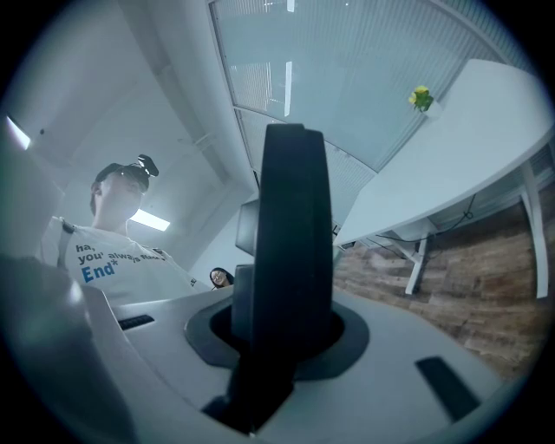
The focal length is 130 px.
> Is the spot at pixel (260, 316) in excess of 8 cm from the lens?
No
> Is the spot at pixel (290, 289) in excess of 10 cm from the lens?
No
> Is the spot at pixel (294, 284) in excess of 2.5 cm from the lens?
Yes
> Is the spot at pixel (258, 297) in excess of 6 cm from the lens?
No
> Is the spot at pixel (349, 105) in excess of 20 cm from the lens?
Yes
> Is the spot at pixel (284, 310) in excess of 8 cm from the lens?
No
